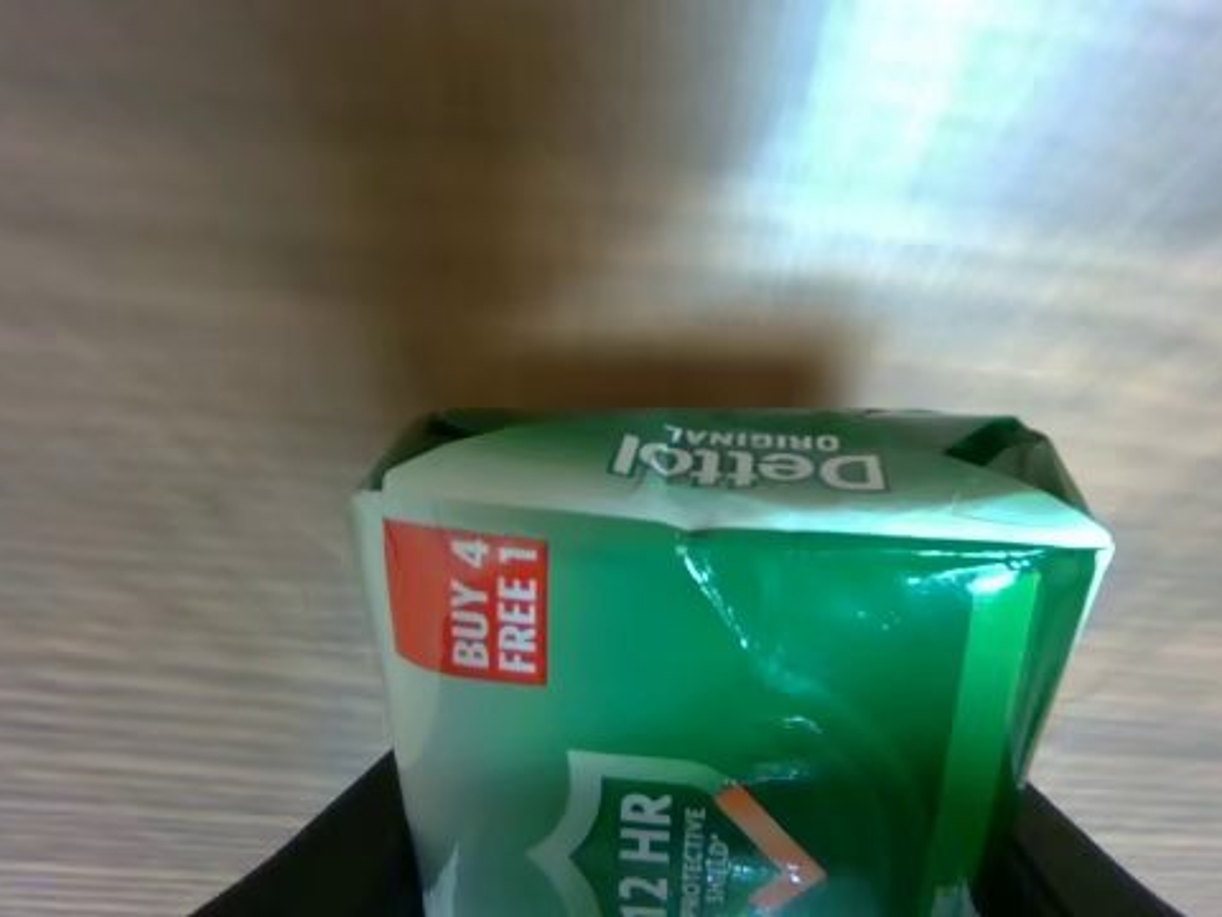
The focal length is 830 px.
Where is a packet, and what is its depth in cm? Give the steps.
Location: (734, 610)
Endpoints: (385, 663), (1065, 663)
Apparent size = 1065 - 385 = 680 px
Actual size ≈ 5.0 cm
Depth = focal length * actual size / apparent size = 830 * 5.0 / 680 = 6.1 cm
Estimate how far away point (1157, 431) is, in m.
0.111
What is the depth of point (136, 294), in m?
0.095
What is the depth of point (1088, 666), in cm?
12.8
